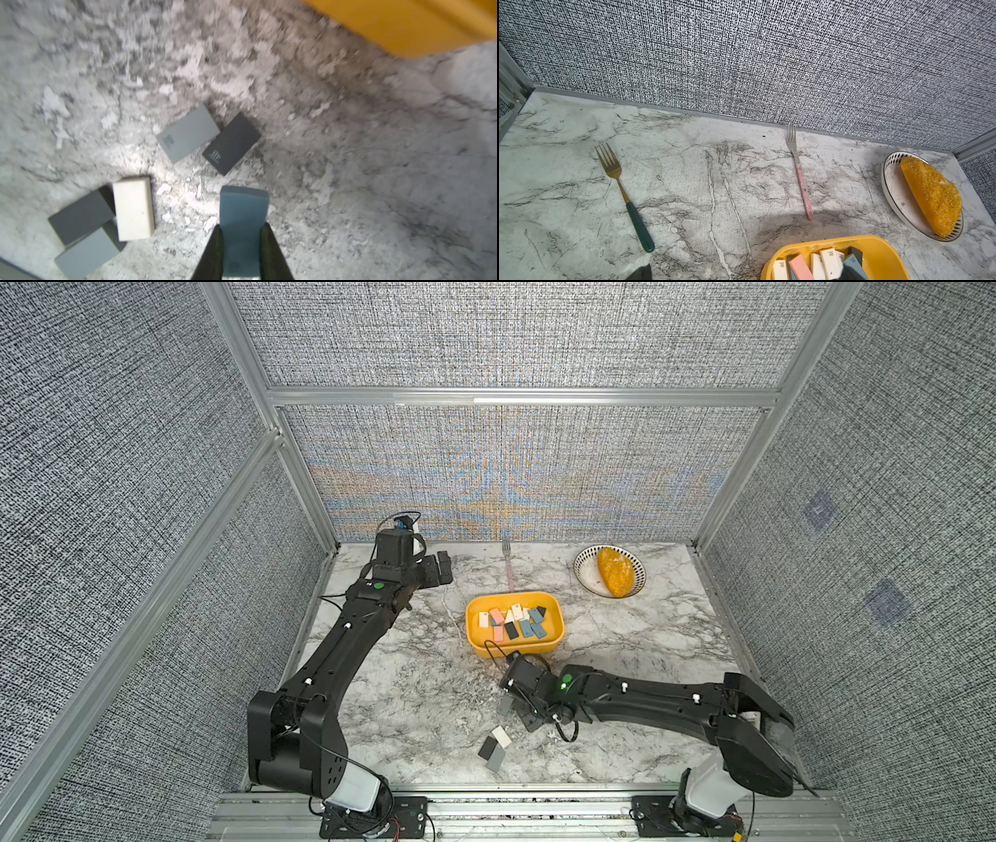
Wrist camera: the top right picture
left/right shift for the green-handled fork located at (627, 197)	left 19 centimeters
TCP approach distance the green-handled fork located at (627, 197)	19 centimeters
